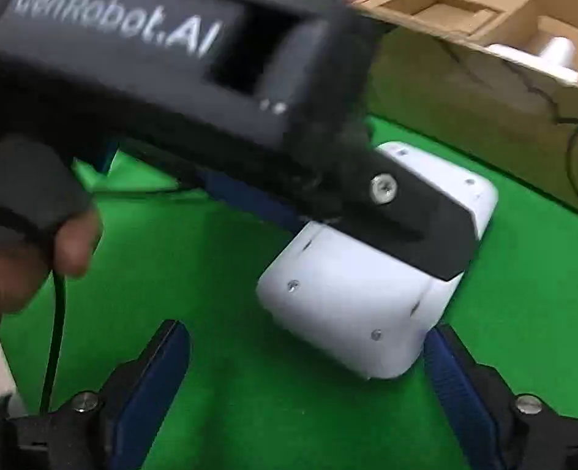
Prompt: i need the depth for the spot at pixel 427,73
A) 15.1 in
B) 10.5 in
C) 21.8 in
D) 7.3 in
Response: D

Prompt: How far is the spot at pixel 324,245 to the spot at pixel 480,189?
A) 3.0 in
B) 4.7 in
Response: A

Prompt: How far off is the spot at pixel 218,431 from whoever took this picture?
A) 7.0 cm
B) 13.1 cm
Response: B

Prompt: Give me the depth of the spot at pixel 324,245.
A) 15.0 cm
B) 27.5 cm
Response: A

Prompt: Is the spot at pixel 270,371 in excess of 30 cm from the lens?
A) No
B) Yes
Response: A

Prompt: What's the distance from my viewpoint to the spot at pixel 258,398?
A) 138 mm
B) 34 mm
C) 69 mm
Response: A

